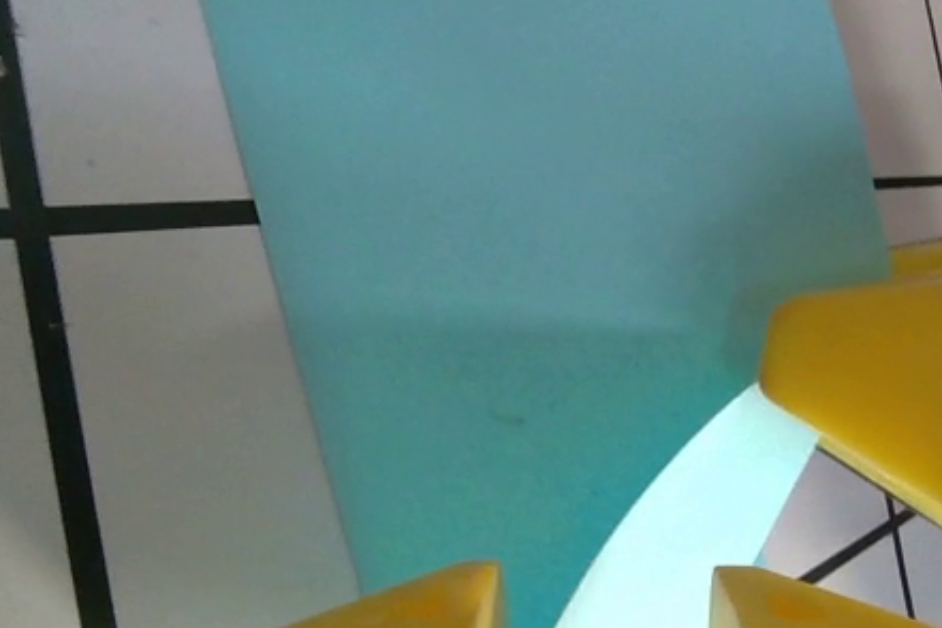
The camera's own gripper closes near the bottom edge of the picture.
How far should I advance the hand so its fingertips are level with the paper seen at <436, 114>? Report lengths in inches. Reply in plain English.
The along-axis distance from the fingertips to the paper seen at <436, 114> works out to 3 inches.
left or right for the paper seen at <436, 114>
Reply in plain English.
Horizontally, the paper seen at <436, 114> is offset from the gripper to the left.
